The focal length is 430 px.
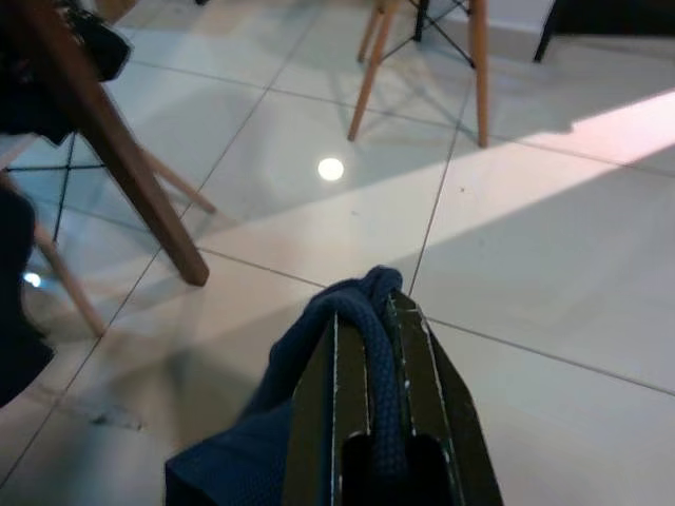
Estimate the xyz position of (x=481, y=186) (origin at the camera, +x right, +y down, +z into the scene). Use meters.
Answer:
(0.335, -0.159, 1.034)

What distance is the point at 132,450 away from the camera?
0.793 meters

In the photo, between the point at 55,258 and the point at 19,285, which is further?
the point at 55,258

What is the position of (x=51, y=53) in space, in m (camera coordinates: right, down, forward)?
(-0.323, -0.221, 0.475)

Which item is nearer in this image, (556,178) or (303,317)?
(303,317)

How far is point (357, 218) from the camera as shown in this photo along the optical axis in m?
1.015

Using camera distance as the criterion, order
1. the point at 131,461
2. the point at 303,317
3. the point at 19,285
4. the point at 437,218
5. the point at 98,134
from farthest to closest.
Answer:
the point at 437,218
the point at 131,461
the point at 98,134
the point at 19,285
the point at 303,317

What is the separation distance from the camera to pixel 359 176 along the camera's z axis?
1086mm

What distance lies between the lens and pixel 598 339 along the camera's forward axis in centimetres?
83.9

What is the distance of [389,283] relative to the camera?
104 millimetres

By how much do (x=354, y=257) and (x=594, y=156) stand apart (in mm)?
663

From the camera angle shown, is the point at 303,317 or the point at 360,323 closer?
the point at 360,323

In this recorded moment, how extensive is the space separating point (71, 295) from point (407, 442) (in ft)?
3.158

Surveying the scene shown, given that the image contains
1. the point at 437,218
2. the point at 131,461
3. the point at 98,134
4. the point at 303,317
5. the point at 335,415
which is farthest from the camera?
the point at 437,218

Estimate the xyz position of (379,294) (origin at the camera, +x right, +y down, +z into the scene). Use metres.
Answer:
(0.008, 0.010, 0.098)

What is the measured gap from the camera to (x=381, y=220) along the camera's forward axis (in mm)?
1003

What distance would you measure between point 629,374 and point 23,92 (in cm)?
106.9

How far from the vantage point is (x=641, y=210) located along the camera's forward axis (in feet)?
3.231

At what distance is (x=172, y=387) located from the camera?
841 mm

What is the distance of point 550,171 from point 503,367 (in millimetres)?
518

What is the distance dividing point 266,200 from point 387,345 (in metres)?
1.029

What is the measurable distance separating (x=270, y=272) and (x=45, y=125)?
50.2 cm

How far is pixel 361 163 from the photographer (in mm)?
1107
